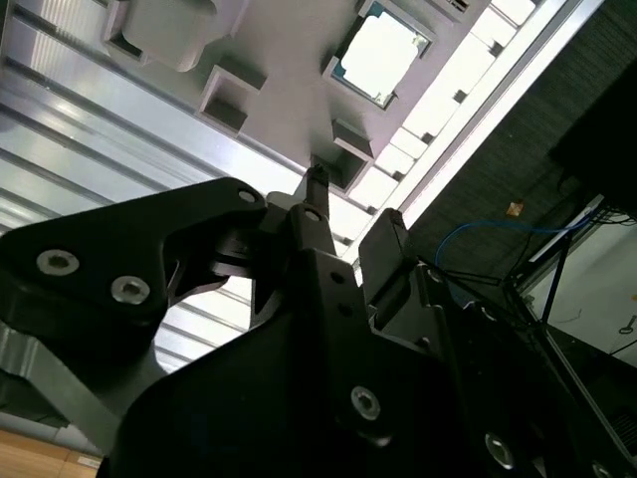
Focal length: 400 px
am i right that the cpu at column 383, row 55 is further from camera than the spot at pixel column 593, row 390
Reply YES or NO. NO
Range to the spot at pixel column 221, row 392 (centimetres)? 6.2 centimetres
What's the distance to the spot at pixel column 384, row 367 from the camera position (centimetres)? 7.5 centimetres
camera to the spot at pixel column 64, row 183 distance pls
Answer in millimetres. 346 millimetres
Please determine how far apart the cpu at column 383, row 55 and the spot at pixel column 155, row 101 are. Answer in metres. 0.177 metres
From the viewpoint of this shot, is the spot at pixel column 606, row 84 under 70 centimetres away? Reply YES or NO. NO
